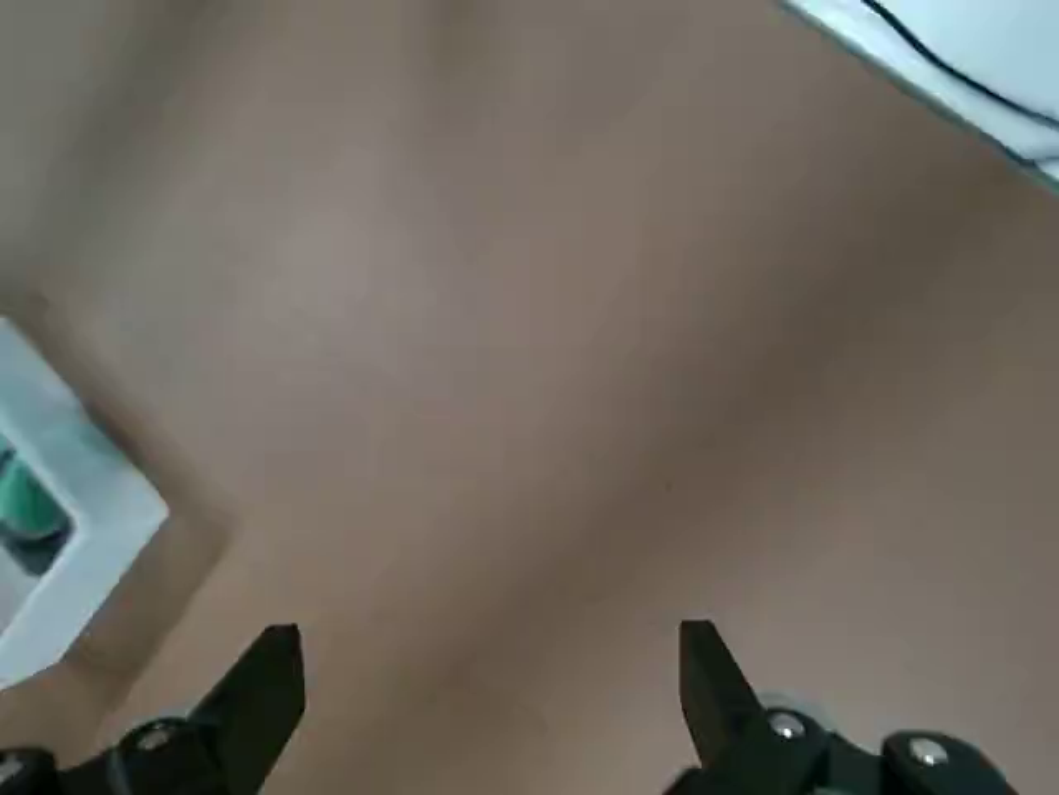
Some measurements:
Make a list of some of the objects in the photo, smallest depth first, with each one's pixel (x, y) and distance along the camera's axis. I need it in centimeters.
white box: [113, 510], 56.2 cm
green object: [27, 510], 60.6 cm

